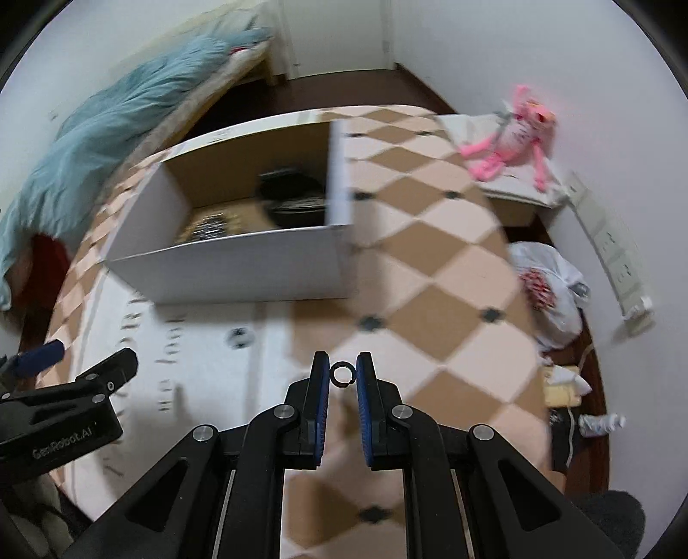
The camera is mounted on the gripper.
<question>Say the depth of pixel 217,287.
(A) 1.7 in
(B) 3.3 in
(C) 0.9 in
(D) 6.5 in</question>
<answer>(D)</answer>
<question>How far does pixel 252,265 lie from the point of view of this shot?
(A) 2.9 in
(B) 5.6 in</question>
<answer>(B)</answer>
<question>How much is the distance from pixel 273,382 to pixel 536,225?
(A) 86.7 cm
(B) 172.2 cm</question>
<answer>(A)</answer>
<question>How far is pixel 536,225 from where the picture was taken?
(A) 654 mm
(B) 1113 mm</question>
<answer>(A)</answer>
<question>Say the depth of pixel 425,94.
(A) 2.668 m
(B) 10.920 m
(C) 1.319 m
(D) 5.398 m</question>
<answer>(C)</answer>
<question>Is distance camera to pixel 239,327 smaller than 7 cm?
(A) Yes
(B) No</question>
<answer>(B)</answer>
